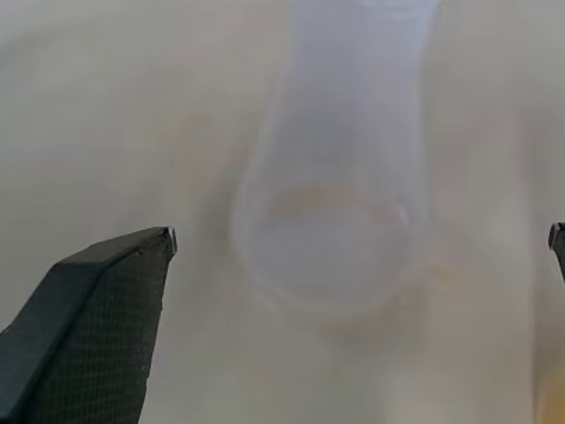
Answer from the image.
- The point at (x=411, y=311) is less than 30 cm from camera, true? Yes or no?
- yes
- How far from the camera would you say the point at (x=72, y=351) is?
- 6.5 cm
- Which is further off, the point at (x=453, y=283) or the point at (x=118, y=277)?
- the point at (x=453, y=283)
